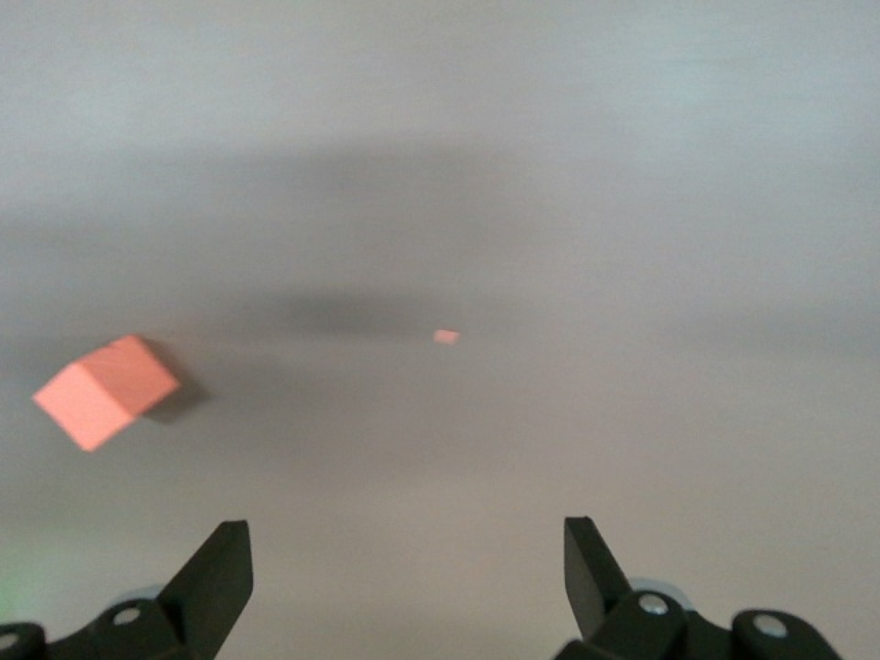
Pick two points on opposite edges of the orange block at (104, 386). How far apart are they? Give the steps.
Actual span ≈ 6.3 cm
Opposite edges: (84, 357), (131, 423)
Apparent span = sqrt((131 - 84)^2 + (423 - 357)^2) = 81 px
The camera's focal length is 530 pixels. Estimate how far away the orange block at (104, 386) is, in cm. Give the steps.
Distance from the camera = focal length * actual span / apparent span = 530 * 6.3 / 81 = 41.2 cm
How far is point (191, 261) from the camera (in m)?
0.42
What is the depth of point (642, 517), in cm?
44.9
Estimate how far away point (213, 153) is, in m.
0.39
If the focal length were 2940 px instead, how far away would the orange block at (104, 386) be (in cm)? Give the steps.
Distance from the camera = focal length * actual span / apparent span = 2940 * 6.3 / 81 = 228.7 cm
